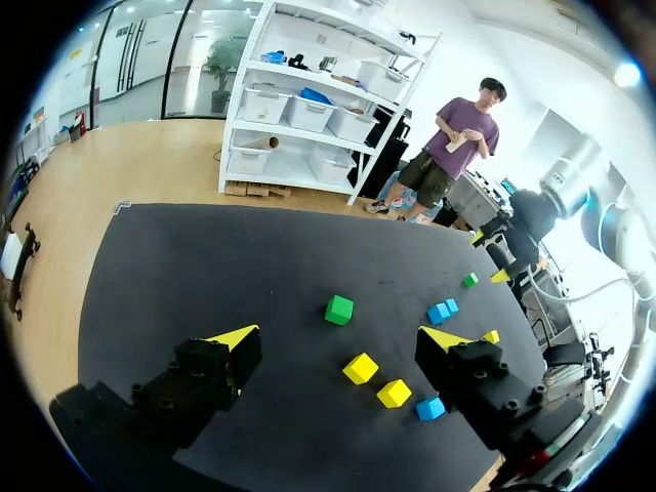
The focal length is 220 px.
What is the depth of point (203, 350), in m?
0.064
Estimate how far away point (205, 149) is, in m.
1.644
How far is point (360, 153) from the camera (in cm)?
172.6
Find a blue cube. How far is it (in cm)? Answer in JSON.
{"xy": [428, 409], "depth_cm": 23.1}
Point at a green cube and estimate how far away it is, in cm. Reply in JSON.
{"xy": [340, 308], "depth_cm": 29.7}
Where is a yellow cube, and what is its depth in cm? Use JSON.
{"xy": [395, 394], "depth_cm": 23.3}
